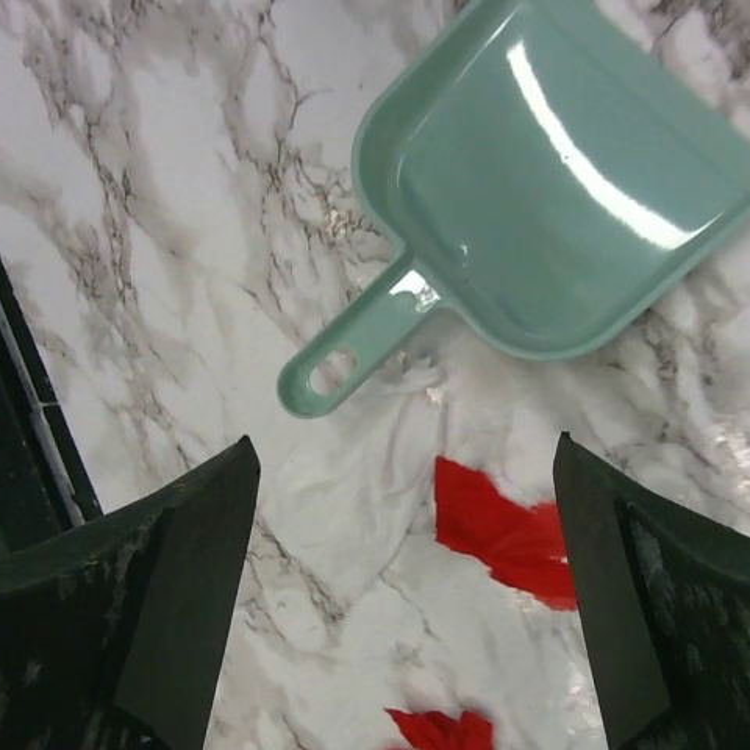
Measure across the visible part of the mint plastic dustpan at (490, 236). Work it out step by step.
Physical size ~ 19.9 cm
Edges: (318, 415), (657, 64)
Size in pixels = sqrt((657 - 318)**2 + (415 - 64)**2) = 488 px
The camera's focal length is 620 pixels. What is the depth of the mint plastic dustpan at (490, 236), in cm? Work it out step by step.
Distance = focal length * physical size / size in pixels = 620 * 19.9 / 488 = 25.3 cm
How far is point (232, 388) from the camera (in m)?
0.32
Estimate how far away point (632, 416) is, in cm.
25.6
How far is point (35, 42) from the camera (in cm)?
34.5
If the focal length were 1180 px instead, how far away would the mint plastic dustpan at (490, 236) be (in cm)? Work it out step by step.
Distance = focal length * physical size / size in pixels = 1180 * 19.9 / 488 = 48.1 cm
